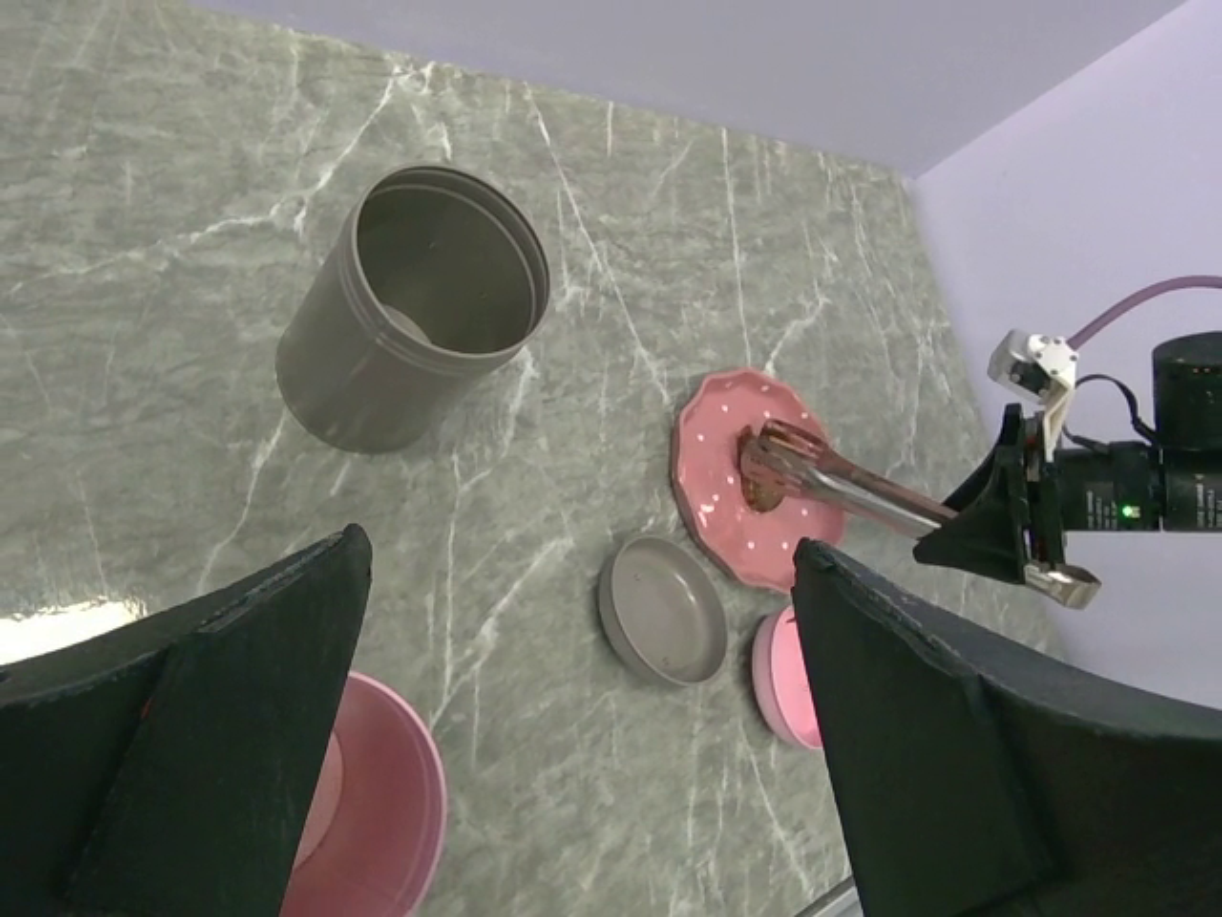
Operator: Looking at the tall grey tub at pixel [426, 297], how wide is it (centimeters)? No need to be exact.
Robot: About 9 cm.
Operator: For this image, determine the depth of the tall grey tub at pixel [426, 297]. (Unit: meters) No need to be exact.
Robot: About 0.47 m.
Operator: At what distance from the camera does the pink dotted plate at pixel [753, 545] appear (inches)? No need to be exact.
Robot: About 25 in.
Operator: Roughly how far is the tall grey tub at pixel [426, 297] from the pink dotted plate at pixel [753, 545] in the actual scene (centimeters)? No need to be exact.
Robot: About 33 cm.
